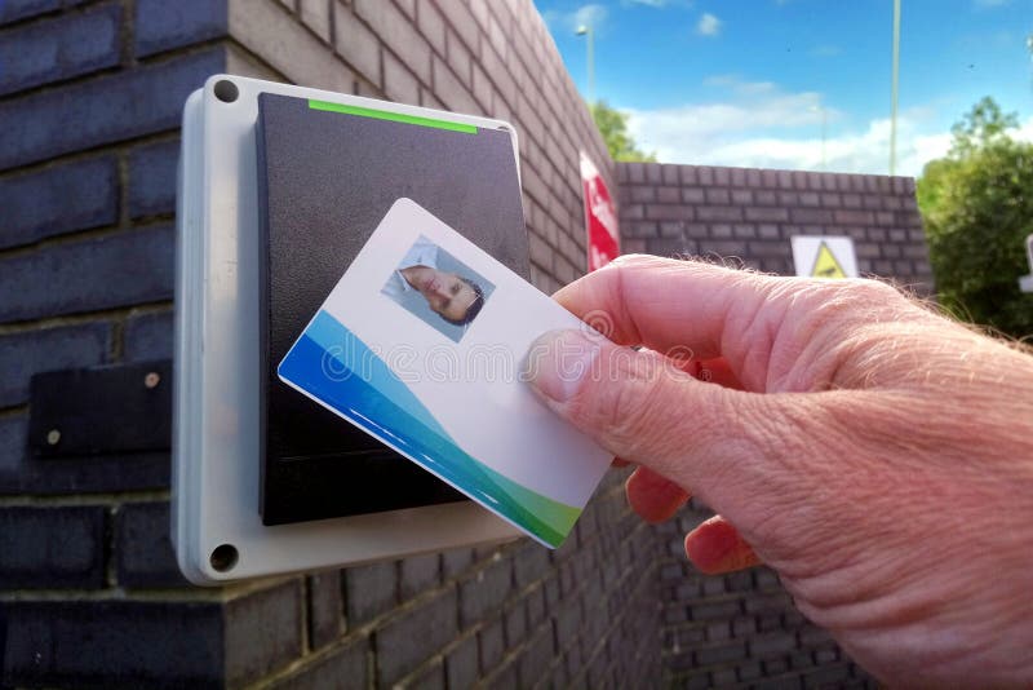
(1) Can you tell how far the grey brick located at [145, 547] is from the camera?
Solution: Roughly 640 millimeters.
